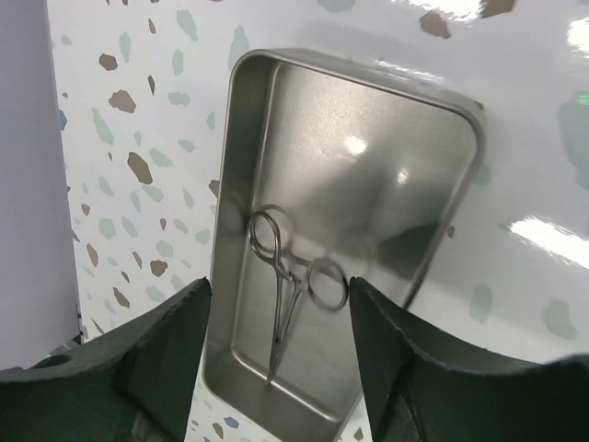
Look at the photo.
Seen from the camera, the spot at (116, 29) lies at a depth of 179mm.
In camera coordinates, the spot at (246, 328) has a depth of 226mm.
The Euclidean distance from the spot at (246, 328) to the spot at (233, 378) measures 37mm.
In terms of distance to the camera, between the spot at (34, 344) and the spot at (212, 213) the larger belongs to the spot at (34, 344).
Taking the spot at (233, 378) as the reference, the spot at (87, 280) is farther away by 68mm.
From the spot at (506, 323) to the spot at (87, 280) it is 306mm.
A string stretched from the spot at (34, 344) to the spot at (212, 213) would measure 324mm.
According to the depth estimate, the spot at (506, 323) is 146mm from the camera.
